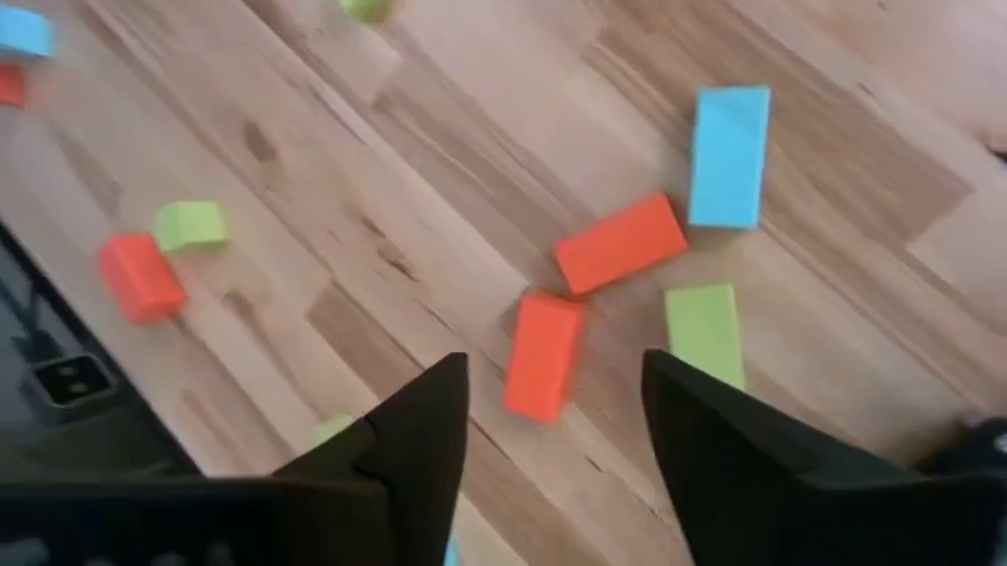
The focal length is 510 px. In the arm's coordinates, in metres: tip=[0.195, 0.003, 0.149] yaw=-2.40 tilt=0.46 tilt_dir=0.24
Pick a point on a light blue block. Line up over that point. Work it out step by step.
Light blue block: pixel (732, 115)
Spot straight below the gripper: (666, 279)
Offset right in the image ≈ 0.028 m
Offset up in the image ≈ 0.076 m
Image right, in the arm's axes = (cos(yaw), sin(yaw)) = (cos(-2.40), sin(-2.40)) = (-0.737, -0.675)
Image up, in the arm's axes = (-sin(yaw), cos(yaw)) = (0.675, -0.737)
Move = offset right * image right + offset up * image up = 0.028 * (-0.737, -0.675) + 0.076 * (0.675, -0.737) = (0.031, -0.075) m
Goal = tip + move = (0.195, 0.003) + (0.031, -0.075) = (0.226, -0.072) m
Distance to move = sqrt(0.031^2 + (-0.075)^2) = 0.081 m
Already lined up (within 0.02 m)? 0.081 >= 0.02, so no
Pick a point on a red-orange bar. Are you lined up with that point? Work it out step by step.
Red-orange bar: pixel (634, 238)
Spot straight below the gripper: (666, 279)
Offset right in the image ≈ -0.013 m
Offset up in the image ≈ 0.021 m
Image right, in the arm's axes = (cos(yaw), sin(yaw)) = (cos(-2.40), sin(-2.40)) = (-0.737, -0.675)
Image up, in the arm's axes = (-sin(yaw), cos(yaw)) = (0.675, -0.737)
Move = offset right * image right + offset up * image up = -0.013 * (-0.737, -0.675) + 0.021 * (0.675, -0.737) = (0.024, -0.007) m
Goal = tip + move = (0.195, 0.003) + (0.024, -0.007) = (0.219, -0.004) m
Distance to move = sqrt(0.024^2 + (-0.007)^2) = 0.025 m
Lined up (within 0.02 m)? 0.025 >= 0.02, so no
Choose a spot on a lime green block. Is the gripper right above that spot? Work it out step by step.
Lime green block: pixel (704, 335)
Spot straight below the gripper: (666, 279)
Offset right in the image ≈ 0.022 m
Offset up in the image ≈ -0.020 m
Image right, in the arm's axes = (cos(yaw), sin(yaw)) = (cos(-2.40), sin(-2.40)) = (-0.737, -0.675)
Image up, in the arm's axes = (-sin(yaw), cos(yaw)) = (0.675, -0.737)
Move = offset right * image right + offset up * image up = 0.022 * (-0.737, -0.675) + (-0.020) * (0.675, -0.737) = (-0.030, 0.000) m
Goal = tip + move = (0.195, 0.003) + (-0.030, 0.000) = (0.165, 0.003) m
Distance to move = sqrt((-0.030)^2 + 0.000^2) = 0.030 m
Lined up (within 0.02 m)? 0.030 >= 0.02, so no
